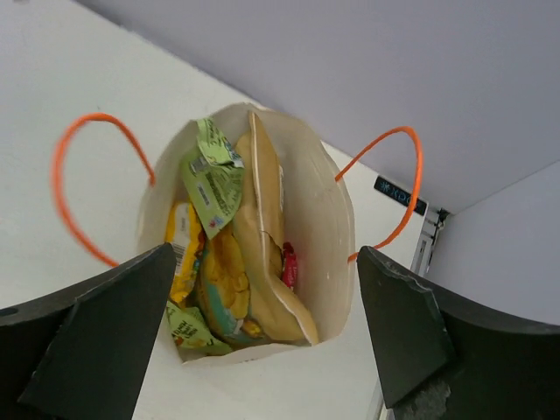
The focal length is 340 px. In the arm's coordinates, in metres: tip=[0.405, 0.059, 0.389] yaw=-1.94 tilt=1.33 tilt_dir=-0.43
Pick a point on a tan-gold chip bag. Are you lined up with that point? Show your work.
Tan-gold chip bag: at (262, 236)
Spot straight below the gripper: (219, 321)
Offset right in the image ≈ 0.023 m
Offset up in the image ≈ 0.057 m
Image right, in the arm's axes = (cos(yaw), sin(yaw)) = (cos(-1.94), sin(-1.94)) = (-0.361, -0.933)
Image up, in the arm's axes = (-sin(yaw), cos(yaw)) = (0.933, -0.361)
Move = offset right × image right + offset up × image up = 0.023 × (-0.361, -0.933) + 0.057 × (0.933, -0.361) = (0.045, -0.042) m
New position = tip + move = (0.405, 0.059) + (0.045, -0.042) = (0.450, 0.017) m
Distance to move = √(0.045² + (-0.042)²) = 0.062 m
Lined up (within 0.02 m)? 0.062 ≥ 0.02, so no
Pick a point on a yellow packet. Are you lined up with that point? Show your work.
Yellow packet: at (181, 236)
Spot straight below the gripper: (219, 321)
Offset right in the image ≈ -0.048 m
Offset up in the image ≈ 0.084 m
Image right, in the arm's axes = (cos(yaw), sin(yaw)) = (cos(-1.94), sin(-1.94)) = (-0.361, -0.933)
Image up, in the arm's axes = (-sin(yaw), cos(yaw)) = (0.933, -0.361)
Move = offset right × image right + offset up × image up = -0.048 × (-0.361, -0.933) + 0.084 × (0.933, -0.361) = (0.096, 0.014) m
New position = tip + move = (0.405, 0.059) + (0.096, 0.014) = (0.501, 0.073) m
Distance to move = √(0.096² + 0.014²) = 0.097 m
Lined up (within 0.02 m)? 0.097 ≥ 0.02, so no
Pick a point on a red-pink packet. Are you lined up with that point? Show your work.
Red-pink packet: at (290, 265)
Spot straight below the gripper: (219, 321)
Offset right in the image ≈ 0.072 m
Offset up in the image ≈ 0.062 m
Image right, in the arm's axes = (cos(yaw), sin(yaw)) = (cos(-1.94), sin(-1.94)) = (-0.361, -0.933)
Image up, in the arm's axes = (-sin(yaw), cos(yaw)) = (0.933, -0.361)
Move = offset right × image right + offset up × image up = 0.072 × (-0.361, -0.933) + 0.062 × (0.933, -0.361) = (0.032, -0.090) m
New position = tip + move = (0.405, 0.059) + (0.032, -0.090) = (0.437, -0.031) m
Distance to move = √(0.032² + (-0.090)²) = 0.096 m
Lined up (within 0.02 m)? 0.096 ≥ 0.02, so no
